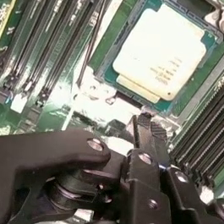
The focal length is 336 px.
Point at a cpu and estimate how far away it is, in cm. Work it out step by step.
Position in the image: (161, 52)
Endpoints: (139, 86), (184, 17)
Apparent size = sqrt((184 - 139)^2 + (86 - 17)^2) = 82 px
True size: about 4.4 cm
Depth = focal length * true size / apparent size = 336 * 4.4 / 82 = 18.0 cm
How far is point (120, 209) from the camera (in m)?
0.100
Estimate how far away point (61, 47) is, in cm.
19.1
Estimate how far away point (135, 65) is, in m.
0.191
